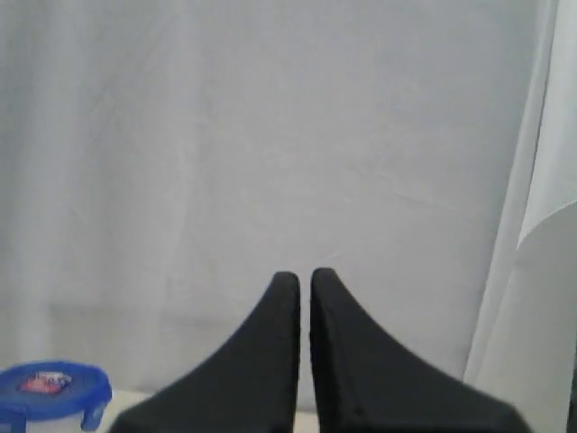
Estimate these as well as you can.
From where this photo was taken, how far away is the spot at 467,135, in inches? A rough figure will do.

27 inches

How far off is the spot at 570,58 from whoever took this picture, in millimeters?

567 millimeters

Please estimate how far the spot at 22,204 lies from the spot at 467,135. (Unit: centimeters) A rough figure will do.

71 centimeters

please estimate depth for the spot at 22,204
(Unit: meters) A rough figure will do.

0.71 meters

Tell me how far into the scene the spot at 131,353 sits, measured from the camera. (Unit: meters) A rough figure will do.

0.73 meters

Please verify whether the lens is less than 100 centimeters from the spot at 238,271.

yep

